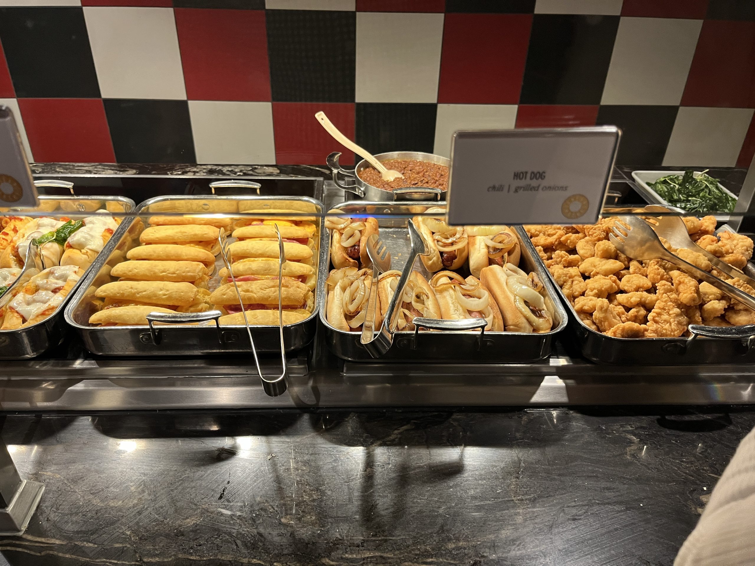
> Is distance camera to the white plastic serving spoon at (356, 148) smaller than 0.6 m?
Nope
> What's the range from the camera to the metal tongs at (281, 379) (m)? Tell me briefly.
Along the camera's viewing axis, the metal tongs at (281, 379) is 0.856 m out.
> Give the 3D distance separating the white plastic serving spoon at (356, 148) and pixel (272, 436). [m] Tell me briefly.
Between the white plastic serving spoon at (356, 148) and pixel (272, 436), the distance is 0.460 m.
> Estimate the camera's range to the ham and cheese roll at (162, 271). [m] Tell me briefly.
The ham and cheese roll at (162, 271) is at a depth of 1.027 m.
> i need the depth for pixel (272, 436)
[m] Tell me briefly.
Pixel (272, 436) has a depth from the camera of 0.932 m.
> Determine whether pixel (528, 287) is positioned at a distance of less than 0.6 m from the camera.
Nope
